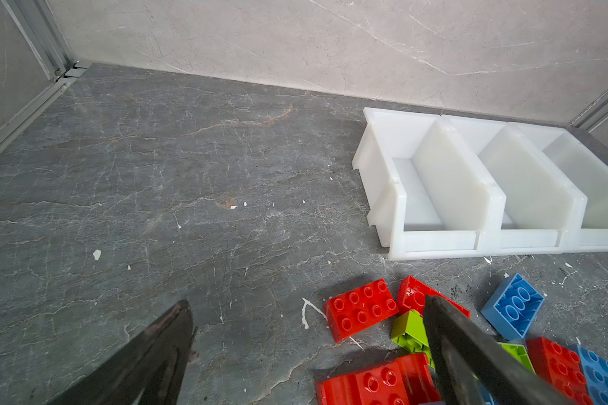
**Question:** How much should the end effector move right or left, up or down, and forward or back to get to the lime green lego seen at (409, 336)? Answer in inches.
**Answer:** right by 3.4, down by 4.6, forward by 2.6

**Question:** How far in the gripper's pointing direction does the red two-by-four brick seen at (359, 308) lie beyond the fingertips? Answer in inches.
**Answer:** 3.4

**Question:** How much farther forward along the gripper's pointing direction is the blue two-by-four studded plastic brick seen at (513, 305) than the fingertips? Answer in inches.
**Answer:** 4.1

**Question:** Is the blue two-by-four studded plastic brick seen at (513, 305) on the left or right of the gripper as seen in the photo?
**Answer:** right

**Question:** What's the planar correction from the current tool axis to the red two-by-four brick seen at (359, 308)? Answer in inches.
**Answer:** right by 1.8, down by 4.3

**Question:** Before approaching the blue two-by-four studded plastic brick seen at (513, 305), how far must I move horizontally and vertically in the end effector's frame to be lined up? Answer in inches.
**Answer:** right by 8.4, down by 5.2

